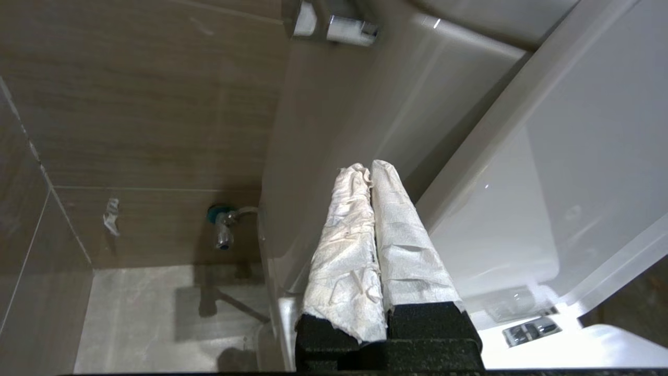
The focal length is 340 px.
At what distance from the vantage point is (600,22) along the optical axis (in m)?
0.143

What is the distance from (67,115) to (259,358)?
0.538 meters

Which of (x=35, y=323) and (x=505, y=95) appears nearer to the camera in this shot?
(x=505, y=95)

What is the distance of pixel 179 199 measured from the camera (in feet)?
1.891

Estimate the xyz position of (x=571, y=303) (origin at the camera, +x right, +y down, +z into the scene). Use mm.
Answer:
(302, 141, 424)

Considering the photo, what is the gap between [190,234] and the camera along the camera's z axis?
0.663m

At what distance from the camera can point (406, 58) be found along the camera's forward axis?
15.3 cm

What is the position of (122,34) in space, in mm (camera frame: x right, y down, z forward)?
(-221, -166, 352)

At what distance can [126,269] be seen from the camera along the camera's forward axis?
2.339 ft

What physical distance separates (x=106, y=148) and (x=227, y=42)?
0.769 feet

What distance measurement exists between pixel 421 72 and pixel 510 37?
0.041m

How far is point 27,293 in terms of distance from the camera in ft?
1.389

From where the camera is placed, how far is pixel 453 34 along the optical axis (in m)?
0.142

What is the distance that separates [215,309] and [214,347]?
2.99 inches

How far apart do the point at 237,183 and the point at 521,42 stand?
1.614 ft

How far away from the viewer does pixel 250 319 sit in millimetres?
725

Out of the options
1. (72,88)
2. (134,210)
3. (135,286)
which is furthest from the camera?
(135,286)

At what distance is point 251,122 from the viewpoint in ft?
1.575

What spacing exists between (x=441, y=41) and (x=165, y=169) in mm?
481

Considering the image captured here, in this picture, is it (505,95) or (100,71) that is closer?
(505,95)

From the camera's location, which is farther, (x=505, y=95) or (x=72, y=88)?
(x=72, y=88)

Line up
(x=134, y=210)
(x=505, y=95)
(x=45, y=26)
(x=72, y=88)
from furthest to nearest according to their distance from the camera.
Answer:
1. (x=134, y=210)
2. (x=72, y=88)
3. (x=45, y=26)
4. (x=505, y=95)

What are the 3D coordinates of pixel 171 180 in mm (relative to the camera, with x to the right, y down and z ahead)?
(-258, -18, 536)
